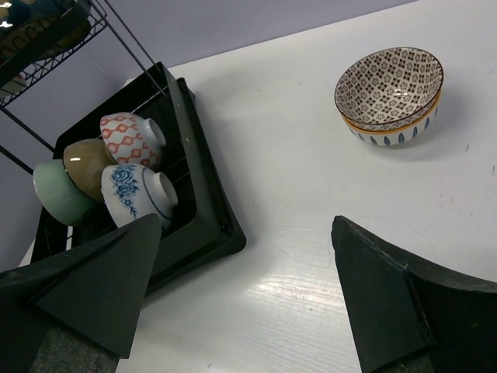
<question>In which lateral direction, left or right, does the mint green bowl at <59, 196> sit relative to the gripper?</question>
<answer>left</answer>
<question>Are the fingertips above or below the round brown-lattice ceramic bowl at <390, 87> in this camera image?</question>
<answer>below</answer>
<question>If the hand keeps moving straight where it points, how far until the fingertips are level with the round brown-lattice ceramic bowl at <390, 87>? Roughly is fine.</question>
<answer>27 cm</answer>
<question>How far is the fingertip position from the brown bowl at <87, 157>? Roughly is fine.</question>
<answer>39 cm</answer>
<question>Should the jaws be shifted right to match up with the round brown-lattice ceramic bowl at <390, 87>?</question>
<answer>yes</answer>
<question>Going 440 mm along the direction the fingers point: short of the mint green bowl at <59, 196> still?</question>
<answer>no</answer>
